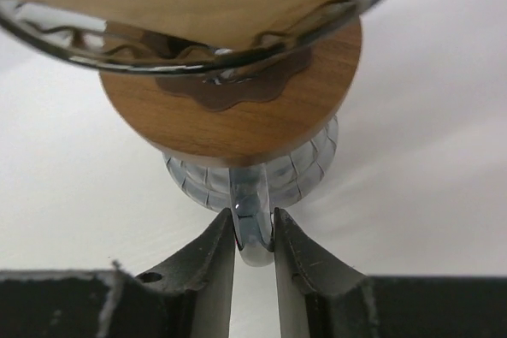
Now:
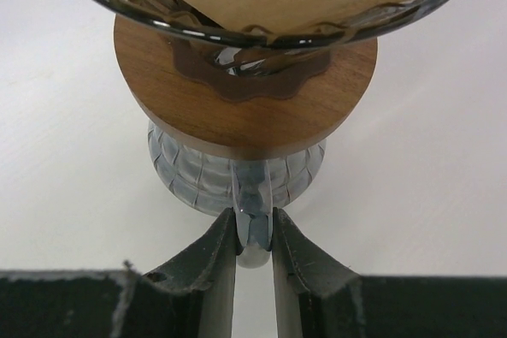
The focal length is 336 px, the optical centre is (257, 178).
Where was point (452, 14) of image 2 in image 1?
out of view
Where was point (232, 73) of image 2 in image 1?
moved
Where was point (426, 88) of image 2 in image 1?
out of view
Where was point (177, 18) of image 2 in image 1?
moved
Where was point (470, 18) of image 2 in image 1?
out of view
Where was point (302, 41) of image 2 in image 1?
moved
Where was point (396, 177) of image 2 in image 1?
out of view
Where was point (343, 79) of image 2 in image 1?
moved
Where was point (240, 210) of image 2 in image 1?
moved
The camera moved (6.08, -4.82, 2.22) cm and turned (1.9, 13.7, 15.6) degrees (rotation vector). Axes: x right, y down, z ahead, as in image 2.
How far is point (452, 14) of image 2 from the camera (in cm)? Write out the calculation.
Same point in image 1: out of view, so can't triangulate
Depth by eye: about 28.3 cm
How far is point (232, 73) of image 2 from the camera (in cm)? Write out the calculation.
Same point in image 1: it moved, so can't triangulate
Depth by eye: about 12.2 cm
